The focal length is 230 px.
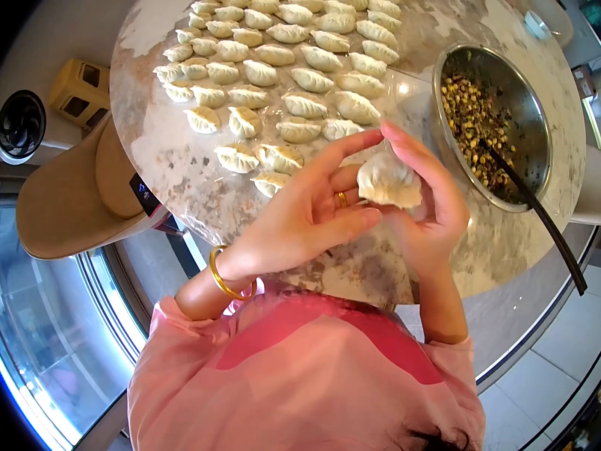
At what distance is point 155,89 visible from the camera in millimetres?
293

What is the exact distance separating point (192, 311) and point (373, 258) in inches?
9.84

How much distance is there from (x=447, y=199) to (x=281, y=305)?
0.223 m

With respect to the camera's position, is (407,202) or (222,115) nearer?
(407,202)

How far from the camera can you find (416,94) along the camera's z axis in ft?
0.907

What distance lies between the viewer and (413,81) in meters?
0.275

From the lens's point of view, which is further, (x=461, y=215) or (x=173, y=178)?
(x=173, y=178)

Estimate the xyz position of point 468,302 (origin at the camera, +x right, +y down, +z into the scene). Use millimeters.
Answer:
(999, 477, 1067)

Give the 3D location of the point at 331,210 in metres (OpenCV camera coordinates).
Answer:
(0.026, -0.013, 0.194)

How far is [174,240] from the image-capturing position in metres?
1.024

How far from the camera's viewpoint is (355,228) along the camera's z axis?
155 millimetres

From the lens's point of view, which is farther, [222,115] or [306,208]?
[222,115]

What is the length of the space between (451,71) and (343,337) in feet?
1.285

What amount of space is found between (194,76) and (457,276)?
0.522 metres

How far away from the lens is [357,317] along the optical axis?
0.277 meters

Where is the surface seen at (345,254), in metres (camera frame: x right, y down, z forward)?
(0.060, 0.039, 0.303)

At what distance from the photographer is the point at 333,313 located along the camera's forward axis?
0.904 ft

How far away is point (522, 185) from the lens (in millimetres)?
201

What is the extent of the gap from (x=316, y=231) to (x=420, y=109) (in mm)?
271

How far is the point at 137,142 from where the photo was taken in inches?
11.98

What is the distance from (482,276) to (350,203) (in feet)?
0.986
